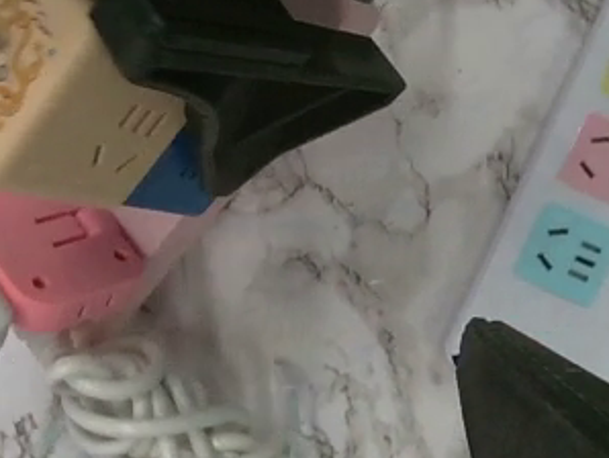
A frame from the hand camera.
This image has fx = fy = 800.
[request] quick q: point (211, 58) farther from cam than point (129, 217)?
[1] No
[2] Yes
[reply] 1
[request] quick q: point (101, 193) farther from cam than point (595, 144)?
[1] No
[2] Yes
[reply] 1
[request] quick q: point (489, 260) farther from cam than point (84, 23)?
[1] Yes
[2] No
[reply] 1
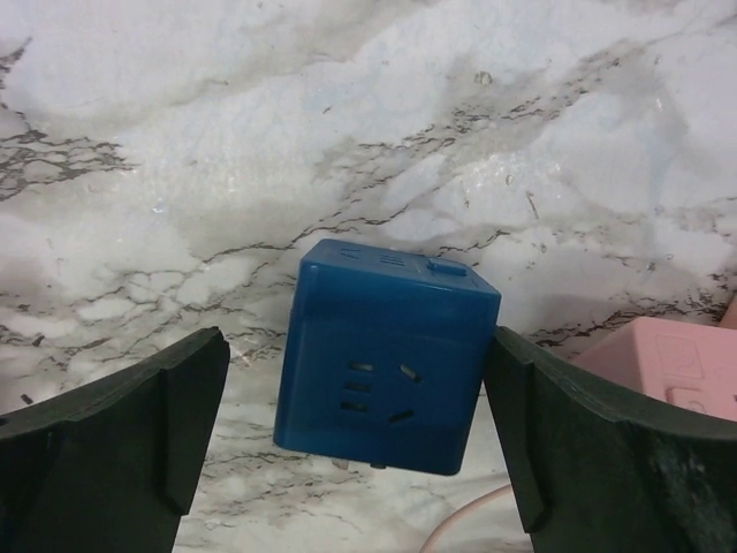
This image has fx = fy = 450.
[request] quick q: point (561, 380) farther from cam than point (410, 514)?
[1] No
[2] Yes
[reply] 1
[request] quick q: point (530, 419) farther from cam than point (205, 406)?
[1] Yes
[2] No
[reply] 2
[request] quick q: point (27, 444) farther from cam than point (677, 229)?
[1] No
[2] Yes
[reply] 1
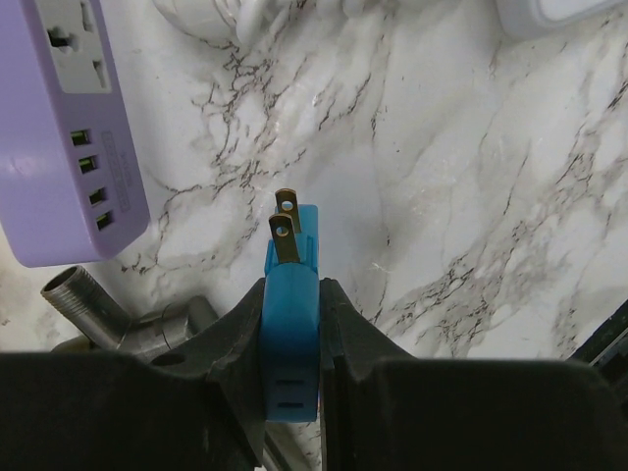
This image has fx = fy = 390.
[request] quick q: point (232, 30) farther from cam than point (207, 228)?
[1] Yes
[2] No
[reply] 2
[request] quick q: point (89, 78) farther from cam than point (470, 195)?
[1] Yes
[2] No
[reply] 2
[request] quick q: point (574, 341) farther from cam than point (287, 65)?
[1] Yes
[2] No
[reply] 1
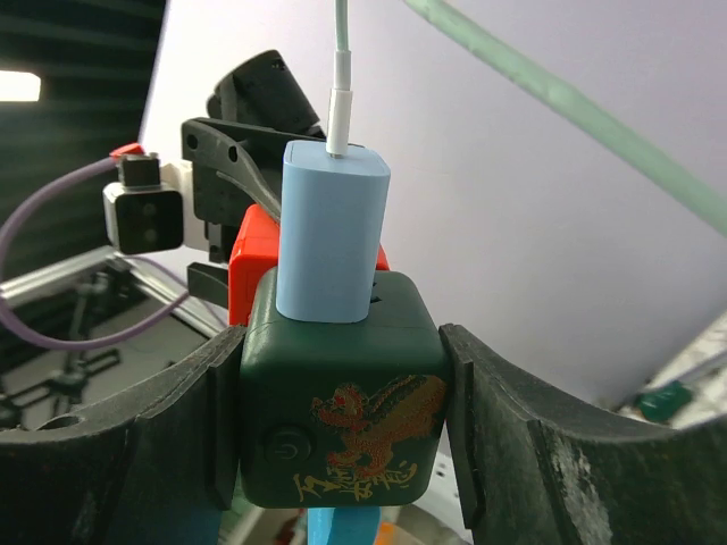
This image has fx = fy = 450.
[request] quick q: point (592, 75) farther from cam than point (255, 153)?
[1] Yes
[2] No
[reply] 1
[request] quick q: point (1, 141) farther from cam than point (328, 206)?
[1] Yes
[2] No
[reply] 1
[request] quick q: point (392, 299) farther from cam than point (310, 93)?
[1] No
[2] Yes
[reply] 1
